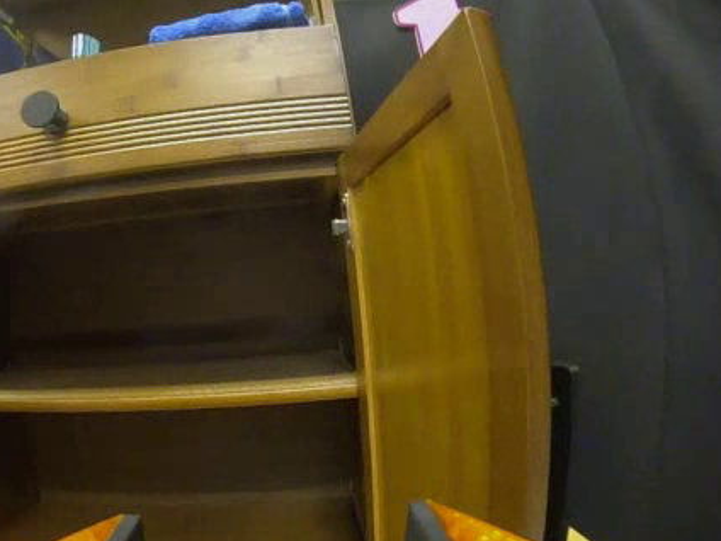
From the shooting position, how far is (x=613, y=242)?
891 millimetres

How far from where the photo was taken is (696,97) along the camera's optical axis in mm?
887

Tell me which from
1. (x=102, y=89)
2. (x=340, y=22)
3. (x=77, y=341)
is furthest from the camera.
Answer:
(x=340, y=22)

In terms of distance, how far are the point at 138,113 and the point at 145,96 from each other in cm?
1.9

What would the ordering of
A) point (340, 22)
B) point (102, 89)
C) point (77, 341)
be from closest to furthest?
point (102, 89) → point (77, 341) → point (340, 22)

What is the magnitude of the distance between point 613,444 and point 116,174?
2.936 ft

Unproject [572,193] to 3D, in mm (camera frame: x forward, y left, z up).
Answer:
(902, -376, 152)

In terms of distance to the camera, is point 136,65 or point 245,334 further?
point 245,334

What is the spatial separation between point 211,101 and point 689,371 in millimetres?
919

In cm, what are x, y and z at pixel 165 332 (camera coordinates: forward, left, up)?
(72.1, 27.0, -9.9)

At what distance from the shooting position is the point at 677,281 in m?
0.876

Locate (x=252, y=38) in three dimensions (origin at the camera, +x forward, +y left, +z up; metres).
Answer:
(0.431, 0.086, 0.231)

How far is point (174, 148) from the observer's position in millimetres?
409

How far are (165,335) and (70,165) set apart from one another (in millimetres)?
382

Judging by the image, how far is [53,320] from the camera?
698 millimetres

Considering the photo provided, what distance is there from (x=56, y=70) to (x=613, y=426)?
3.235ft

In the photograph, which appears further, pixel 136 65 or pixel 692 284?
pixel 692 284

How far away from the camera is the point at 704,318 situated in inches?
33.83

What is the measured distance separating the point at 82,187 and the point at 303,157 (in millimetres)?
193

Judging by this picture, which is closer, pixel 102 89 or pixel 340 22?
pixel 102 89

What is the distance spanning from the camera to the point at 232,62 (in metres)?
0.426

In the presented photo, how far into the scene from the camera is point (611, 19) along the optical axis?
96.6 cm

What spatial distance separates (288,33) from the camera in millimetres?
435
